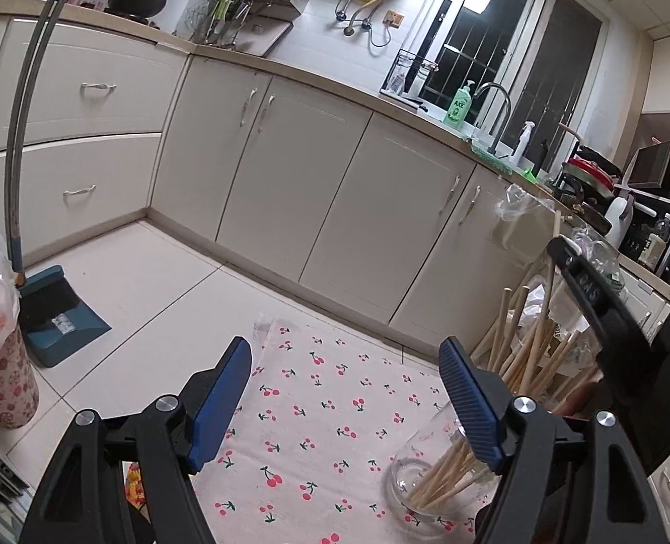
which is deeper the spot at pixel 323,523 or the spot at pixel 320,286 the spot at pixel 320,286
what depth is the spot at pixel 393,337 at
No need to be exact. 47 inches
Quick check: how far is the spot at pixel 323,523 from the spot at pixel 178,415? No need to be exact. 7 inches
Give the 3D distance separating the spot at pixel 489,254 and the spot at pixel 320,286. No need to be exact. 24 inches
Determine whether the spot at pixel 411,21 is positioned farther from the camera than the spot at pixel 437,180. yes
In this picture, how far from the camera is the spot at pixel 178,415? No need to be exact. 3 inches
Distance from the spot at pixel 393,337 to the spot at pixel 411,21? No need to be exact. 60 inches
Check whether the distance from the camera to the spot at pixel 489,254 exceeds 82 inches. no
